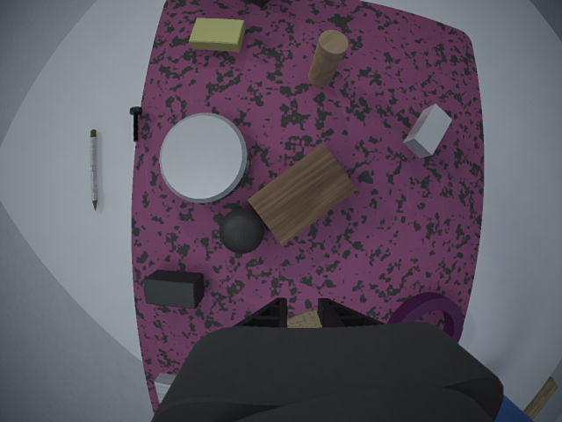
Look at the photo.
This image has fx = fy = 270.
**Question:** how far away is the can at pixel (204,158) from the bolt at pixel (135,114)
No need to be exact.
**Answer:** 11 centimetres

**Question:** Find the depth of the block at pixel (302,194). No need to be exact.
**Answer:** 25 centimetres

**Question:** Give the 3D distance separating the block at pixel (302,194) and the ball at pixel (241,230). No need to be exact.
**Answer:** 6 centimetres

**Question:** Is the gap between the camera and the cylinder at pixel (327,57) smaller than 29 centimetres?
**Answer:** Yes

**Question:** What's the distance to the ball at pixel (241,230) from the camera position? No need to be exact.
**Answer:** 23 centimetres

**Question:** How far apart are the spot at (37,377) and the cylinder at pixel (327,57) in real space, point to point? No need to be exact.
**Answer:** 247 centimetres

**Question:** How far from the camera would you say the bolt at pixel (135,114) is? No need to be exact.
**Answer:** 26 centimetres

